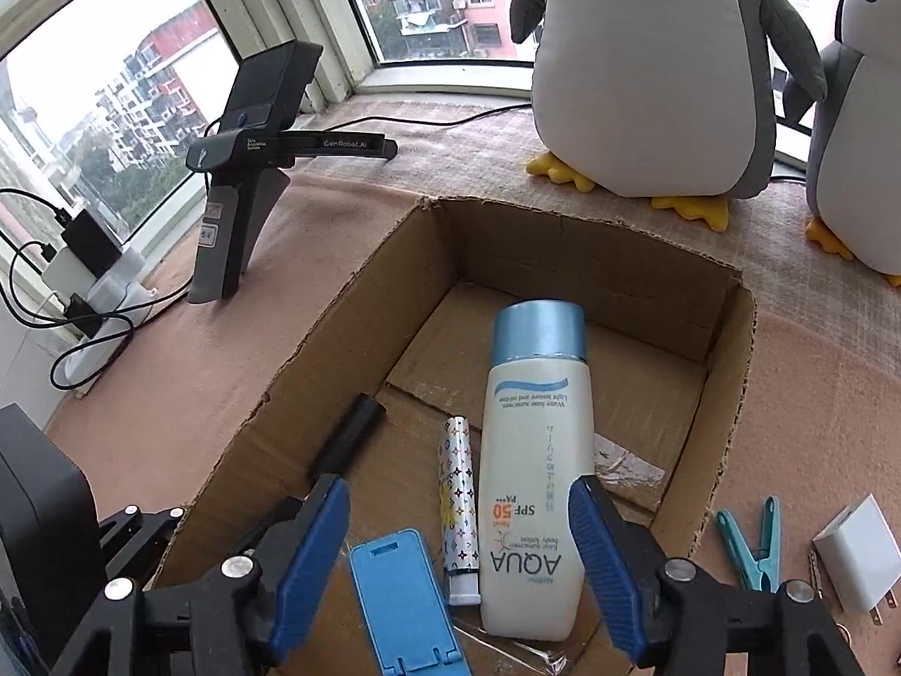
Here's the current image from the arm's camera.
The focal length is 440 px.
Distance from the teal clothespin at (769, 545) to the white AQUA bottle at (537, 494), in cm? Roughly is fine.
11 centimetres
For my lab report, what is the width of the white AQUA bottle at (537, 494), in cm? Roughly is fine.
5 centimetres
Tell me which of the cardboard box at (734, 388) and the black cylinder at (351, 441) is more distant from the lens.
The black cylinder
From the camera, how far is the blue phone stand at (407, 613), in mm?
164 millimetres
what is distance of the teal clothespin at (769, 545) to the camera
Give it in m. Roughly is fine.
0.14 metres
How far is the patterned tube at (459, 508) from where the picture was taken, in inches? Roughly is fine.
7 inches
